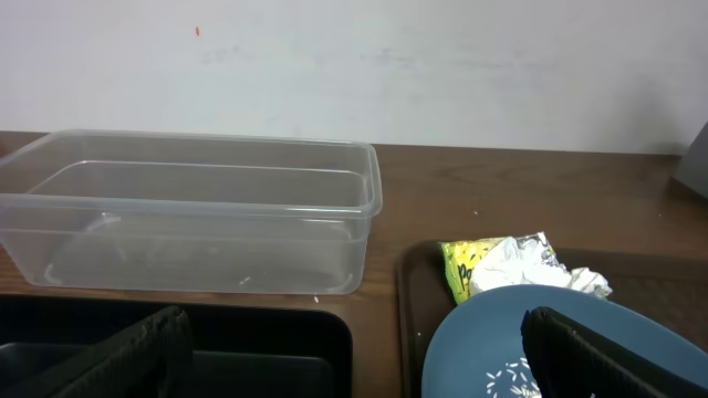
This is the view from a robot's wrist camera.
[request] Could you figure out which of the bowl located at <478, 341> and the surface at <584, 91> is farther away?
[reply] The surface at <584, 91>.
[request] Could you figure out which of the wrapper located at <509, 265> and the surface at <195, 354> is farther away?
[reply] The wrapper located at <509, 265>.
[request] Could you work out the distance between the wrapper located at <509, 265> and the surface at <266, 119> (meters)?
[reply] Roughly 0.438 m.
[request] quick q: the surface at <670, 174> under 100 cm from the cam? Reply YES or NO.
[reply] YES.
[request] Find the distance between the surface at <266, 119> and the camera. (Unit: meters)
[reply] Roughly 0.593 m.
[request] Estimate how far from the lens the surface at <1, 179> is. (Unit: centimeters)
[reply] Roughly 28.6 cm.
